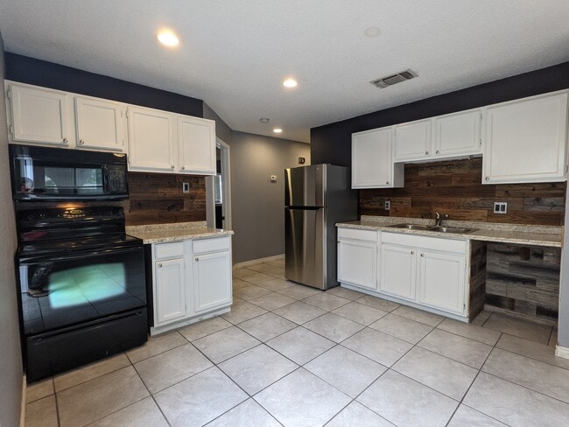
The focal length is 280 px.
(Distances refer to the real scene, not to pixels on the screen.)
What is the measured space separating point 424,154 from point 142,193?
312cm

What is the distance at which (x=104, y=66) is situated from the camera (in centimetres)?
246

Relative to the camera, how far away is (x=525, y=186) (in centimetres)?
273

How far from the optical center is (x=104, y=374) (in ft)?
6.57

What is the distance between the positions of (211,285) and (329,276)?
5.45ft

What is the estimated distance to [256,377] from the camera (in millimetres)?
1966

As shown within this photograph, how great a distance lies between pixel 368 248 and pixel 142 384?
8.73 feet

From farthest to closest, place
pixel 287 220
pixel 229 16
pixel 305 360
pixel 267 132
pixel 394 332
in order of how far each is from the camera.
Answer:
pixel 267 132, pixel 287 220, pixel 394 332, pixel 305 360, pixel 229 16

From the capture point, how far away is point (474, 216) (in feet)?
10.1

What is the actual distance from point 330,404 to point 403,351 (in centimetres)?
89

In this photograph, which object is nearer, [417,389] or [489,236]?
[417,389]

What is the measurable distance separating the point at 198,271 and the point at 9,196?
4.87ft

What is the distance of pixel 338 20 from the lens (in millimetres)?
1854

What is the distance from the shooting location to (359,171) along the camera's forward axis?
3.81 metres

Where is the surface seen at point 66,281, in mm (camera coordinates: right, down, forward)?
(-1556, 483, 1979)

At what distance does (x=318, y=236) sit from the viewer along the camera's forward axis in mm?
3719

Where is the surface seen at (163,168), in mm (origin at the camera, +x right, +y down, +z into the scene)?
(-1199, -446, 2746)

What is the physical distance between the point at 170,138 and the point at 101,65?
31.2 inches

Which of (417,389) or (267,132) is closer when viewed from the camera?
(417,389)

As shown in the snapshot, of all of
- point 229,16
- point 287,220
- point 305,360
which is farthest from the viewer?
point 287,220

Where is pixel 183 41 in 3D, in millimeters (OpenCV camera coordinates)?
(-754, -1283, 2072)

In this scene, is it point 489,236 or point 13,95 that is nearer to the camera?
point 13,95

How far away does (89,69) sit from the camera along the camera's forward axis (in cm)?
250
